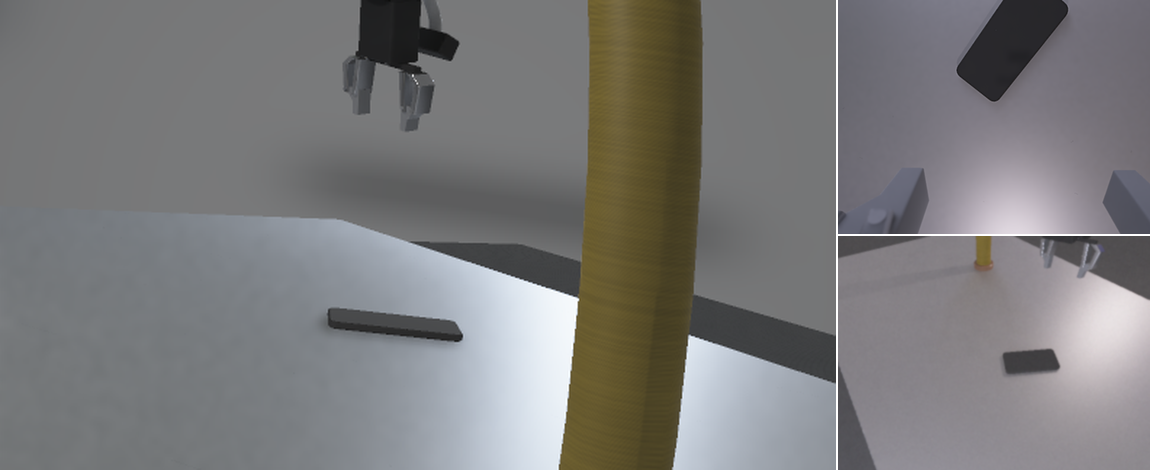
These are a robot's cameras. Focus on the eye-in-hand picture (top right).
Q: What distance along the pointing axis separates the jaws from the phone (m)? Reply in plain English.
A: Something like 0.234 m.
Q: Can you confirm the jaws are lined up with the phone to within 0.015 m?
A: no
